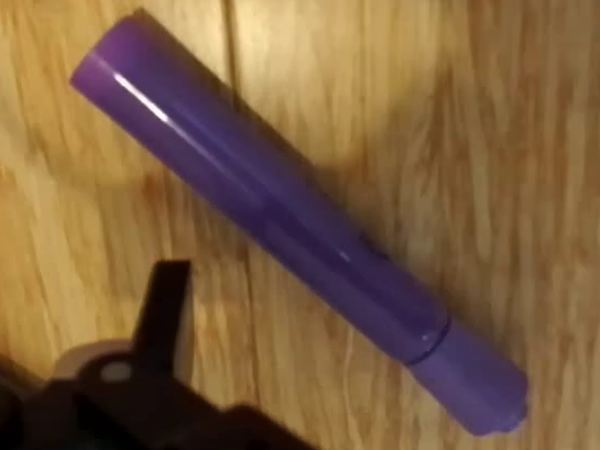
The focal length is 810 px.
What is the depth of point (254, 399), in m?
0.20
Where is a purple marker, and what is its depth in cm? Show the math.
Position in the image: (138, 80)
Endpoints: (99, 42), (526, 414)
Size in pixels = √((526 − 99)² + (414 − 42)²) = 566 px
Physical size ≈ 12.5 cm
Depth = focal length × physical size / size in pixels = 810 × 12.5 / 566 = 17.9 cm
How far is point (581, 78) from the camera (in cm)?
17.2
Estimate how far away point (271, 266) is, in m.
0.19
